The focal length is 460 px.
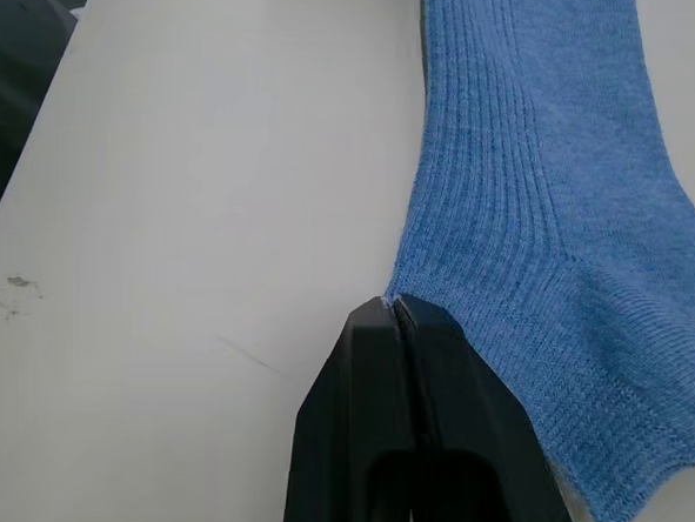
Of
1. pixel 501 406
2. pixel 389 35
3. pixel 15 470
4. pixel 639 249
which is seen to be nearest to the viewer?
pixel 501 406

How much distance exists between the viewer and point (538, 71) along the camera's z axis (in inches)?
5.21

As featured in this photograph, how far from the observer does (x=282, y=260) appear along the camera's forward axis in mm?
105

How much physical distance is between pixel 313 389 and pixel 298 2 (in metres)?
0.12

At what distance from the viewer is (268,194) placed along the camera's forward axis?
111 millimetres

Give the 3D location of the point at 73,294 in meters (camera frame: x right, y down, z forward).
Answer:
(-0.059, 0.007, 0.099)

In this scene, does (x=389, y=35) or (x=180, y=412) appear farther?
(x=389, y=35)

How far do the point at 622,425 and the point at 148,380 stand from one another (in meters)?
0.09

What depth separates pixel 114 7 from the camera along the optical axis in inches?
5.08

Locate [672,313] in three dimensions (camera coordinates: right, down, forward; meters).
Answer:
(0.068, 0.011, 0.094)

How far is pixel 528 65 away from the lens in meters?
0.13

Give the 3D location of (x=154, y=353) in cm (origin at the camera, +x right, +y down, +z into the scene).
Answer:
(-4.0, 1.9, 9.6)

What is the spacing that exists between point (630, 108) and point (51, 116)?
0.16 m

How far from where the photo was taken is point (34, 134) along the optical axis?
11.1 centimetres

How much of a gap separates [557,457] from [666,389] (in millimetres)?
24

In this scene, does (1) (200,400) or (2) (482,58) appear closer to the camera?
(1) (200,400)

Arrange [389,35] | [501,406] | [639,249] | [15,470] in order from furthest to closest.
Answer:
[389,35] > [639,249] > [15,470] > [501,406]

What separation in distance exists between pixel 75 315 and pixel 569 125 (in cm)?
13.0

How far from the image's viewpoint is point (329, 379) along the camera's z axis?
71 mm

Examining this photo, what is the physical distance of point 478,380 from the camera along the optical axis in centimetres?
6.6

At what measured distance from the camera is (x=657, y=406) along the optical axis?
0.08 meters

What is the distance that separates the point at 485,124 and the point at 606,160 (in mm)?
36

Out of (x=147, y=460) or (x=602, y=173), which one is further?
(x=602, y=173)
